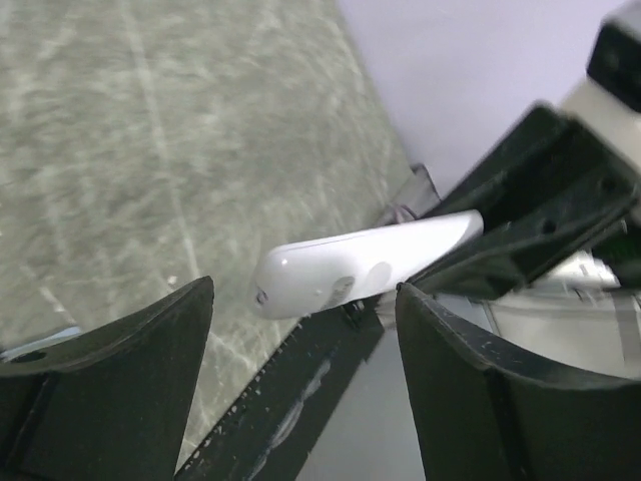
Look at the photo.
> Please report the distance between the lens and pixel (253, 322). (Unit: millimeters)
420 mm from the camera.
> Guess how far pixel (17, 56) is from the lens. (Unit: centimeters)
About 29.8 cm from the camera.
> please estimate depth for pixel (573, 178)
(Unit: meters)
I'd estimate 0.206 m.
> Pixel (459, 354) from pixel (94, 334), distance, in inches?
3.2 in or so.
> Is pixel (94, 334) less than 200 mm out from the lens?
yes
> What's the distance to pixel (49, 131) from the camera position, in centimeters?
30.6 cm.
